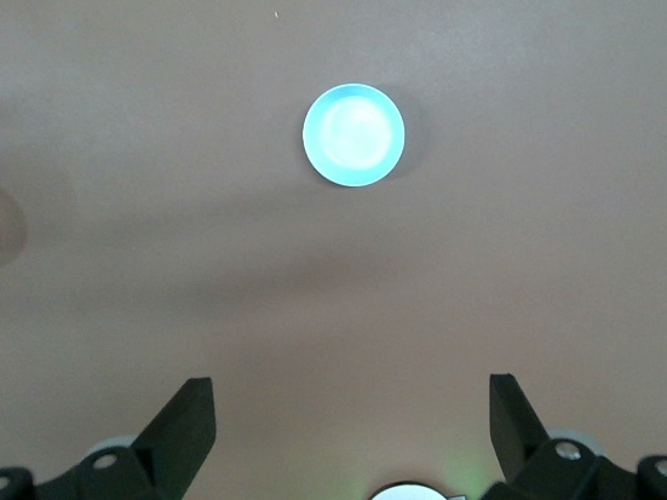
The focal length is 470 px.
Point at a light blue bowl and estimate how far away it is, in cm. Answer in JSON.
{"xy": [354, 126], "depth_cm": 57.8}
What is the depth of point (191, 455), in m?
0.132
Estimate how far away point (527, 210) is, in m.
0.613
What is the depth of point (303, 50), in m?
0.571
